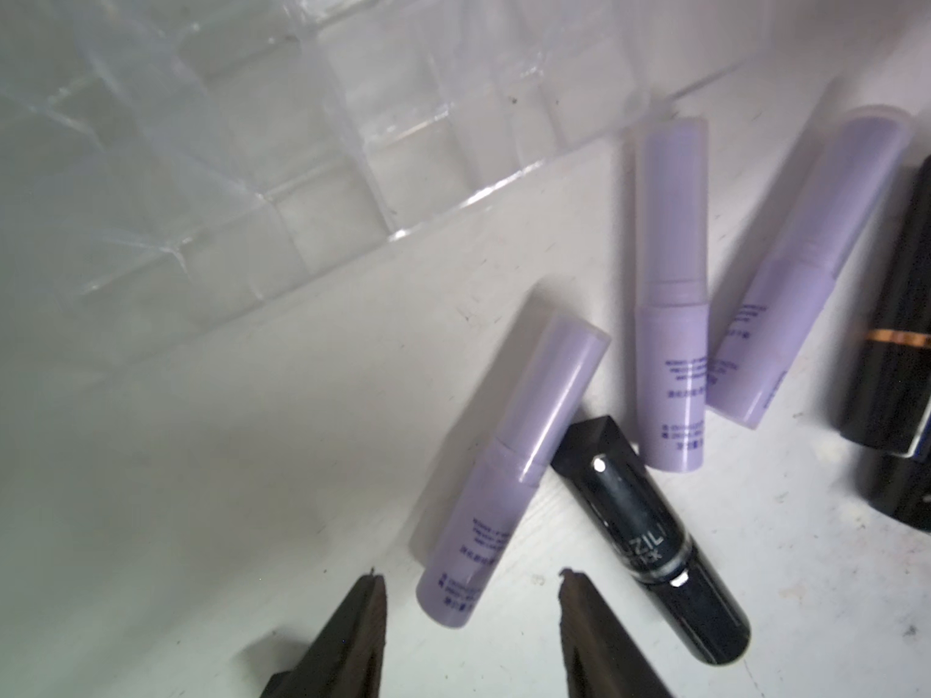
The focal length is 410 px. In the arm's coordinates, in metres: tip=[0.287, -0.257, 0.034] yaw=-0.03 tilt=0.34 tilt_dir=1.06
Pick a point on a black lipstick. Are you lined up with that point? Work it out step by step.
Black lipstick: at (652, 544)
Where the gripper would land: (469, 560)
Error right in the picture: about 0.047 m
Error up in the picture: about 0.003 m
Picture right, in the arm's axes = (cos(yaw), sin(yaw)) = (cos(-0.03), sin(-0.03)) = (1.000, -0.030)
Picture up, in the arm's axes = (-sin(yaw), cos(yaw)) = (0.030, 1.000)
Move = error right * picture right + error up * picture up = 0.047 * (1.000, -0.030) + 0.003 * (0.030, 1.000) = (0.047, 0.002) m
Goal = tip + move = (0.287, -0.257) + (0.047, 0.002) = (0.334, -0.255) m
Distance to move = sqrt(0.047^2 + 0.002^2) = 0.047 m
Lined up (within 0.02 m)? 0.047 >= 0.02, so no
